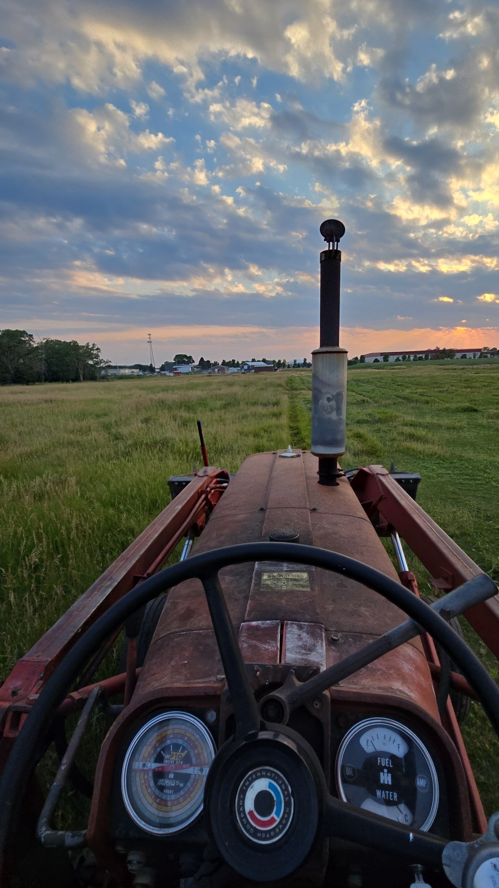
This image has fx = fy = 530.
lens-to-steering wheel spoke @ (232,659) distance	467 mm
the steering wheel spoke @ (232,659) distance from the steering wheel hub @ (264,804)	110 mm
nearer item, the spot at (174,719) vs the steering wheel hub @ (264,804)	The steering wheel hub @ (264,804)
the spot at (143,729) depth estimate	531 mm
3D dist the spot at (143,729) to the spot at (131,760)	29 mm
